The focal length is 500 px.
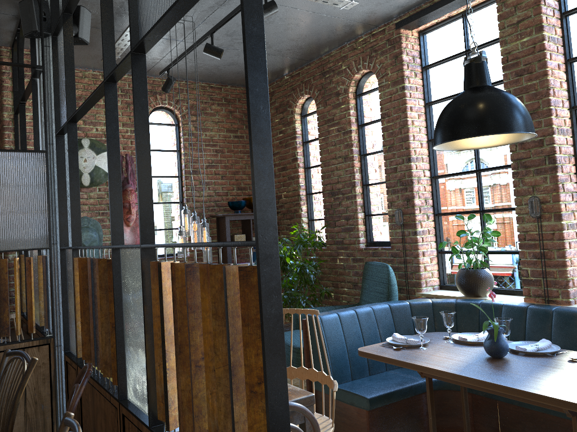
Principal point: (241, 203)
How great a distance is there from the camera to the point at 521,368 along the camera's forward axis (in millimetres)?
2551

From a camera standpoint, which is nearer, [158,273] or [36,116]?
[158,273]

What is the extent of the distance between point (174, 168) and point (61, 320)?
2.70m

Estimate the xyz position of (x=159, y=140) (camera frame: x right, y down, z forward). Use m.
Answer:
(-0.97, -0.74, 5.87)

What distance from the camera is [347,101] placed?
5100mm

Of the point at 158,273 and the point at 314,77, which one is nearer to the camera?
the point at 158,273

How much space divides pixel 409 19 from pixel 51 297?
372 centimetres

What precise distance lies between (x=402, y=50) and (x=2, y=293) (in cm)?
381

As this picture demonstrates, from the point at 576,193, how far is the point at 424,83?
5.44 feet

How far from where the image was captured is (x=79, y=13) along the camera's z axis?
3673mm

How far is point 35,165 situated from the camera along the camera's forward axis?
11.1 feet

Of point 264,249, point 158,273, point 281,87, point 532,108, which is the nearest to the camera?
point 264,249

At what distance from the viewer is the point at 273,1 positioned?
11.4 feet

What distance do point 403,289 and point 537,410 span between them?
5.54 ft

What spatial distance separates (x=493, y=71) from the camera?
159 inches

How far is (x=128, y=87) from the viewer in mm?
5600

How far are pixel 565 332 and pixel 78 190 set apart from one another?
310 centimetres

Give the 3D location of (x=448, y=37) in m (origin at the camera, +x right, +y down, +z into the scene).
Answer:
(1.83, -1.47, 4.40)

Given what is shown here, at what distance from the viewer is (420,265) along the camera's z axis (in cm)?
438

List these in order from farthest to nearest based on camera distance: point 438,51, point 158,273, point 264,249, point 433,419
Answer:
1. point 438,51
2. point 433,419
3. point 158,273
4. point 264,249

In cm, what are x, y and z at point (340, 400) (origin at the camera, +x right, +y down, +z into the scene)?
(67, 132, 332)

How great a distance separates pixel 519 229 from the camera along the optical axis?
11.8ft

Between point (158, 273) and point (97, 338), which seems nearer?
point (158, 273)
